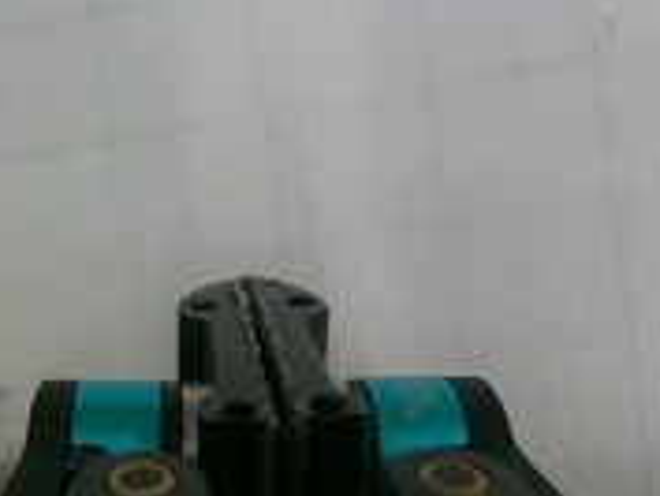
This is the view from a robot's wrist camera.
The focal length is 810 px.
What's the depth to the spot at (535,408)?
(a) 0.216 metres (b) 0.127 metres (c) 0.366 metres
b

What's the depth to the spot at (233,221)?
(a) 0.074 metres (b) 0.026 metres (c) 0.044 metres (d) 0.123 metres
d

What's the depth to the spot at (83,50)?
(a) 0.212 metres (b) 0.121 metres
b

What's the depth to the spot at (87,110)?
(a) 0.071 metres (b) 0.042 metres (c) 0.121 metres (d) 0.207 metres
c

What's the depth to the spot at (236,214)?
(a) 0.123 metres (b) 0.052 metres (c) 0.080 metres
a

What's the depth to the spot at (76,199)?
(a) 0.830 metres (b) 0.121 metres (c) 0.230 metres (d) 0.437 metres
b

